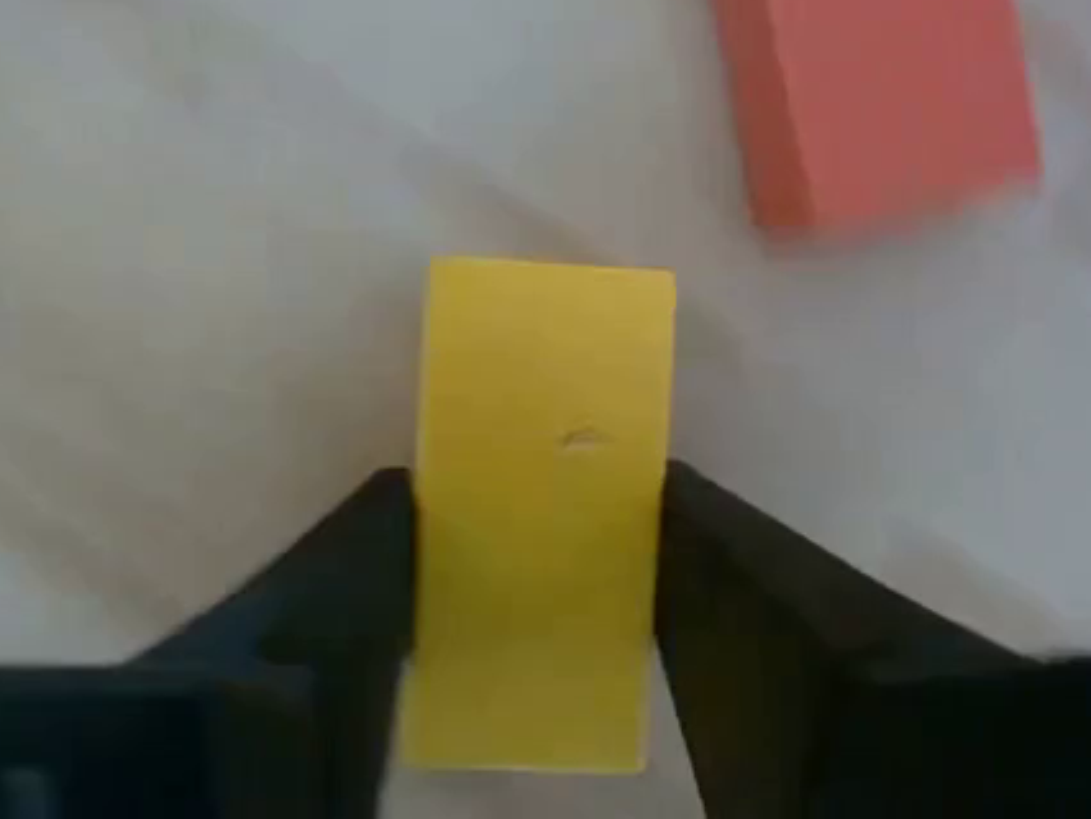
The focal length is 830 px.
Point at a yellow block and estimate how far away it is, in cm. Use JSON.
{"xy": [546, 369], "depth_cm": 9.3}
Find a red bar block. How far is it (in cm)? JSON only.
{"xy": [866, 11], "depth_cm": 9.6}
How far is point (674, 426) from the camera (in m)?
0.109
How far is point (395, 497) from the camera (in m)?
0.094
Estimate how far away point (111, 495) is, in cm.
11.0
